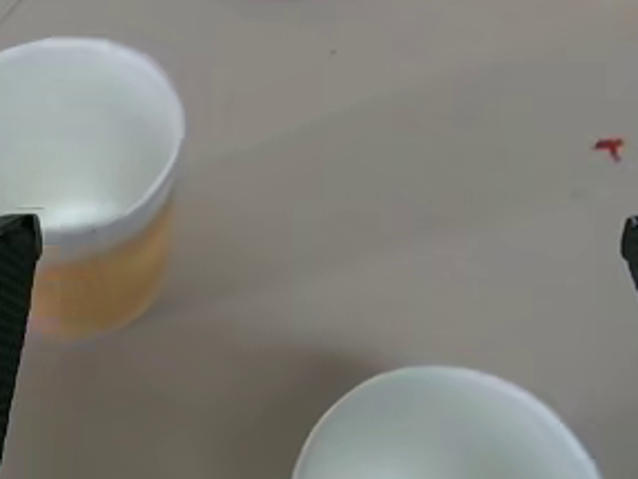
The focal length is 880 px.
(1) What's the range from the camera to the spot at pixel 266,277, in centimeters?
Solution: 32.9
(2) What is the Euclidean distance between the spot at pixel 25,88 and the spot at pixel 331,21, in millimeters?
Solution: 169
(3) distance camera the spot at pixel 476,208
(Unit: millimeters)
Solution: 351
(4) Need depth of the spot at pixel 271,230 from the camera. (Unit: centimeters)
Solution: 34.0
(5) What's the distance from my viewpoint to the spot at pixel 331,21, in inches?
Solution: 15.7
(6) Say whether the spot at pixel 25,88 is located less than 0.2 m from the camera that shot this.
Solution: no
